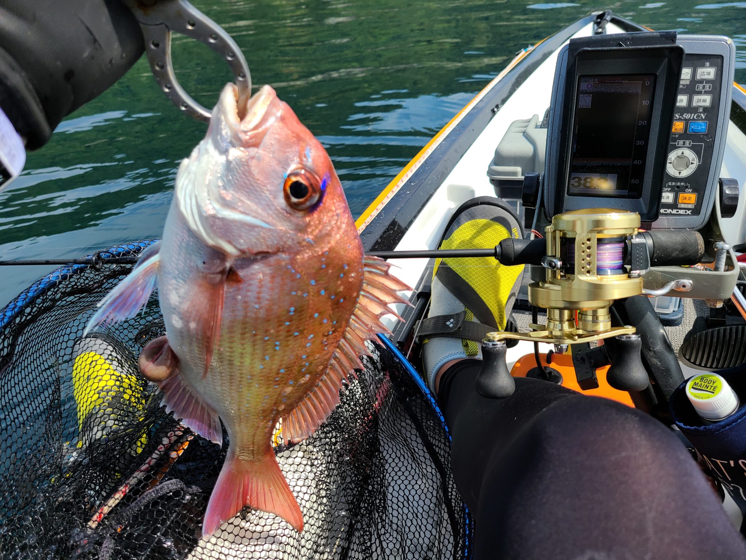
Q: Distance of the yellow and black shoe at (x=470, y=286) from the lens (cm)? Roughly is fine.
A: 66 centimetres
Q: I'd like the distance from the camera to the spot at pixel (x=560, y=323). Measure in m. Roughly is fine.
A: 0.45 metres
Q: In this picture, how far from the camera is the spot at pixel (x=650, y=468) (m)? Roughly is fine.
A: 0.31 metres
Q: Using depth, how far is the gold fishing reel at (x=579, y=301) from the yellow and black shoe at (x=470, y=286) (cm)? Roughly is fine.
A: 23 centimetres
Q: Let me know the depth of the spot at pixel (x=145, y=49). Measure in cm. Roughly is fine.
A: 34 centimetres
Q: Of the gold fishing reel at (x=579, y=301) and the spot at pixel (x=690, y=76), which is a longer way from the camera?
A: the spot at pixel (x=690, y=76)
